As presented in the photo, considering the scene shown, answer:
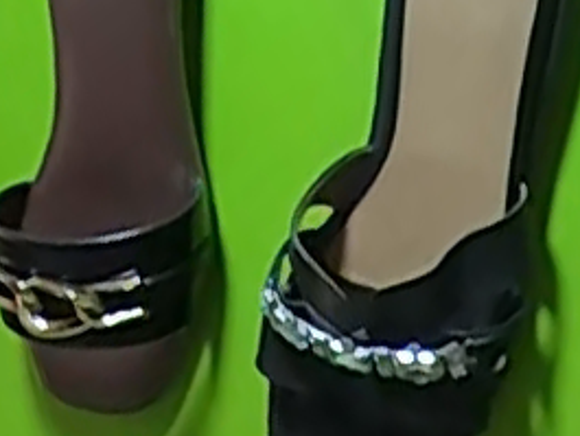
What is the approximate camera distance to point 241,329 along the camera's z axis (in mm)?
513

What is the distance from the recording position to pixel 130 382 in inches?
19.92

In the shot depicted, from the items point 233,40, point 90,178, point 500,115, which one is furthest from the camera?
point 90,178

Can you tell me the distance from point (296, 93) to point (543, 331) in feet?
0.446

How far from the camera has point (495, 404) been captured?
1.525ft

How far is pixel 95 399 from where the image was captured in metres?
0.522

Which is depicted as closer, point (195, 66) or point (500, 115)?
point (500, 115)

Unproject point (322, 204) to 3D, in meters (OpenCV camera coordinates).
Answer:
(0.012, -0.005, 0.460)

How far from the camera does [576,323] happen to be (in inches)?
17.84

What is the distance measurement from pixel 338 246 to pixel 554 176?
84mm

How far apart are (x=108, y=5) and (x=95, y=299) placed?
11.0cm

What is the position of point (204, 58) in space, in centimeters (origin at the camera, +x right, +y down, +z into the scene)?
(-3.3, -6.2, 47.6)

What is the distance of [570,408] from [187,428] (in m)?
0.162

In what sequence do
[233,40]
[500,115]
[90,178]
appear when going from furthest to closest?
1. [90,178]
2. [233,40]
3. [500,115]

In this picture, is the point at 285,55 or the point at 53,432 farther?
the point at 53,432

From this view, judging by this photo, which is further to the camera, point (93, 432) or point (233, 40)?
point (93, 432)

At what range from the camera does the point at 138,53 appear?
0.472 m

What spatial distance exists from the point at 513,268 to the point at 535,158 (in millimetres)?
40

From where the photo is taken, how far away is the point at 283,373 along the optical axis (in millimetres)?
471

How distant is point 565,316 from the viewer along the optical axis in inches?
17.83

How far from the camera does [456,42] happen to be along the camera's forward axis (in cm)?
41.9

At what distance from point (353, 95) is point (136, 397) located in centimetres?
15.6

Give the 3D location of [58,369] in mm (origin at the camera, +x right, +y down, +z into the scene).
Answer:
(-97, 63, 509)
